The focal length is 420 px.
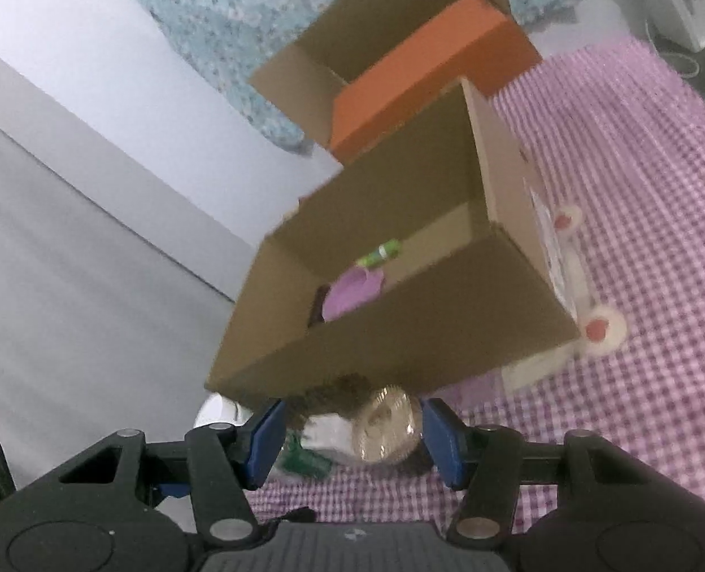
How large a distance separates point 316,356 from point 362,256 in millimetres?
220

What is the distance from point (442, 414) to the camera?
109mm

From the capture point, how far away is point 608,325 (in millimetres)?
224

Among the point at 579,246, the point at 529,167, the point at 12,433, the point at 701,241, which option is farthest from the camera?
the point at 12,433

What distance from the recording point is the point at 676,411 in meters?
0.161

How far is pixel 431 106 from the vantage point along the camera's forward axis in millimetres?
346

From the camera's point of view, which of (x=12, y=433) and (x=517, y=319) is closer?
(x=517, y=319)

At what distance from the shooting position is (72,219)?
43.69 inches

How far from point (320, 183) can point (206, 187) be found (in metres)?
0.506

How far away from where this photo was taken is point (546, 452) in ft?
0.268

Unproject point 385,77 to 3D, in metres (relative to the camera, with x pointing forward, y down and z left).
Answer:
(0.730, -0.395, -0.061)

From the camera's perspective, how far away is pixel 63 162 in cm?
103.6

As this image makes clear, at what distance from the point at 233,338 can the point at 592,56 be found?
50.2 centimetres

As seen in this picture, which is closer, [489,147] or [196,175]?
[489,147]

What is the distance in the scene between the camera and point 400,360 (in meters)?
0.278

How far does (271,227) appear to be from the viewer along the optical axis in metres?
1.288

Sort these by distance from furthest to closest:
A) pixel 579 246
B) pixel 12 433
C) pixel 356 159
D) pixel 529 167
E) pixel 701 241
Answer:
pixel 12 433, pixel 356 159, pixel 529 167, pixel 579 246, pixel 701 241

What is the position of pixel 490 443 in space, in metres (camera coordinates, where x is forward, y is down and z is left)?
(0.085, 0.034, -0.030)

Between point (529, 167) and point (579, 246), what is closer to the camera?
point (579, 246)

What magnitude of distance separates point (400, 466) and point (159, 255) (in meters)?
1.246

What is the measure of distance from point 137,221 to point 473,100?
1.181 meters

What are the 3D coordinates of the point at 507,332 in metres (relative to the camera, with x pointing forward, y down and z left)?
(0.241, 0.027, -0.092)

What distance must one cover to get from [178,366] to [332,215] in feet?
3.306
